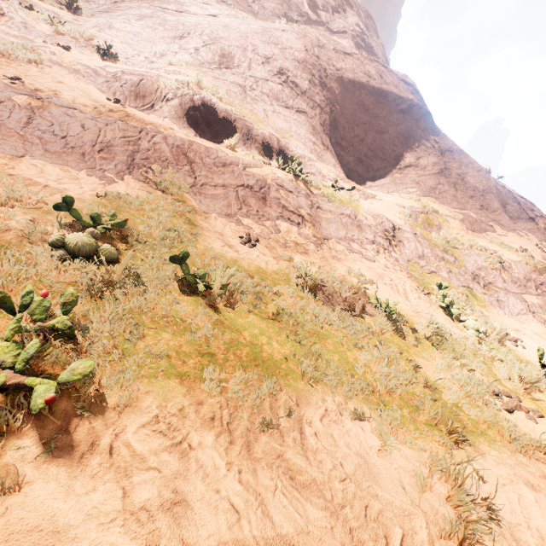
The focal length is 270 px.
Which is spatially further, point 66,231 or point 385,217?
point 385,217

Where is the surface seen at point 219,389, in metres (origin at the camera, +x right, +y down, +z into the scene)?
(-0.41, 0.90, 2.11)

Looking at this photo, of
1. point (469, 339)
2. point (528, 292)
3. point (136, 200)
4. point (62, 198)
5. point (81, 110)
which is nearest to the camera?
point (62, 198)

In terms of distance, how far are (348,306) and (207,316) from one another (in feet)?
7.81

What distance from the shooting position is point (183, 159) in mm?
6289

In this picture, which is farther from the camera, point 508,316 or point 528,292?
point 528,292

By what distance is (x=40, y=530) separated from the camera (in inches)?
46.3

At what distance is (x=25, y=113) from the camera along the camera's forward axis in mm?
5496

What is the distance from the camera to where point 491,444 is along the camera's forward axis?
2.78 m

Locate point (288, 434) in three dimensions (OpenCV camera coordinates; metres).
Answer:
(0.12, 1.21, 2.05)

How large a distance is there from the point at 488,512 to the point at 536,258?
14039mm

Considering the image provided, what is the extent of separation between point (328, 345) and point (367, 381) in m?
0.63

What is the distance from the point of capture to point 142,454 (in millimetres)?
1571

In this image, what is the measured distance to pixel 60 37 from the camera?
9.46 meters

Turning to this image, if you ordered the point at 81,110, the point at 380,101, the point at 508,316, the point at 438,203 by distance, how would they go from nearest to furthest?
the point at 81,110
the point at 508,316
the point at 438,203
the point at 380,101

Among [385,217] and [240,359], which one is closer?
[240,359]

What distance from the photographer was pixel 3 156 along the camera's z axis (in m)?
4.82

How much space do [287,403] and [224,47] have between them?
14924 mm

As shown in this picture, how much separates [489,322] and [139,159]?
9263mm

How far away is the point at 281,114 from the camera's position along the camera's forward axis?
1155 centimetres

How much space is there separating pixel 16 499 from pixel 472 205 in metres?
18.5

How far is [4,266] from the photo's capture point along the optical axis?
8.25ft

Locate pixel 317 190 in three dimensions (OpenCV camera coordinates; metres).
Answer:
(1.28, -2.35, 7.80)
